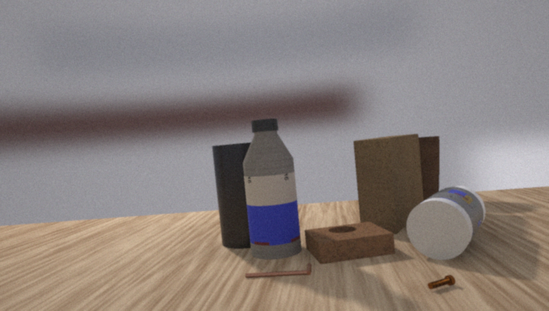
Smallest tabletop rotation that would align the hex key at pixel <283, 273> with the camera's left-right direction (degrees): 6 degrees
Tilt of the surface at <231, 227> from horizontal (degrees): 90 degrees
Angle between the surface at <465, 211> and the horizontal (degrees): 57 degrees
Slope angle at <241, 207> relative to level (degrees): 90 degrees
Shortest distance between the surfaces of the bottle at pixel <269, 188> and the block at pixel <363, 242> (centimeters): 0.5cm
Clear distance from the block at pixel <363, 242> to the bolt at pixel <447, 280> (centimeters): 8.7cm
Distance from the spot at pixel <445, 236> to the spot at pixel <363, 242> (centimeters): 7.6cm
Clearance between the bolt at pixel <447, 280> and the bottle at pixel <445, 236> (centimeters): 5.5cm
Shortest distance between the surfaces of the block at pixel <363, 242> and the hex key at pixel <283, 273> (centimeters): 1.0cm
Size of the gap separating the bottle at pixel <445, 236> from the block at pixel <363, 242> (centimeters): 1.6cm
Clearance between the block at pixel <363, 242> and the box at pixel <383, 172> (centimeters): 2.7cm
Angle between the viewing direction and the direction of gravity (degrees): 88 degrees
